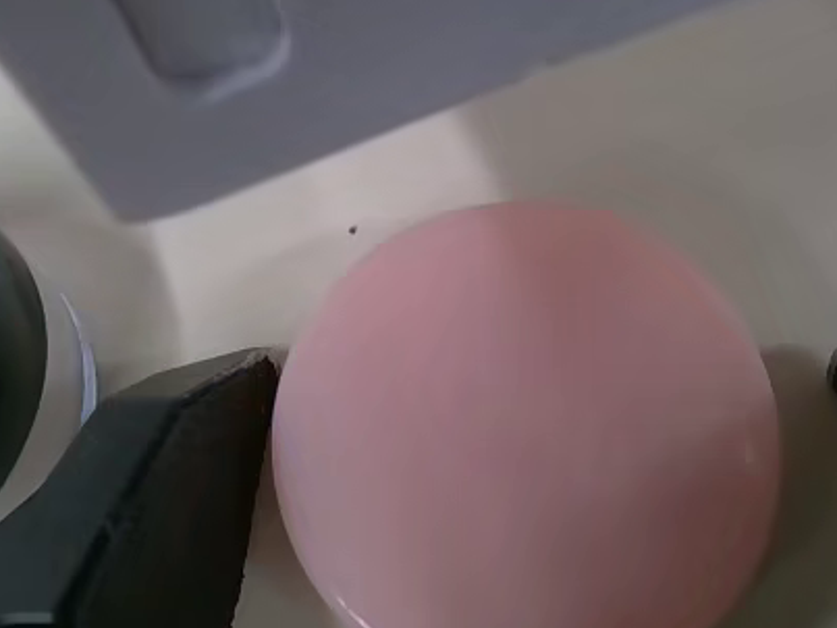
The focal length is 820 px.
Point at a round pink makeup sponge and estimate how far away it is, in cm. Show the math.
Position in the image: (528, 435)
Edge pixels: (275, 452), (777, 452)
Size in the image = 777 − 275 = 502 px
True size ≈ 5.2 cm
Depth = focal length × true size / size in the image = 820 × 5.2 / 502 = 8.5 cm
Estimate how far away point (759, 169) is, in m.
0.113
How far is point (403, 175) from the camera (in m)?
0.114
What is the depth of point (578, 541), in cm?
7.9
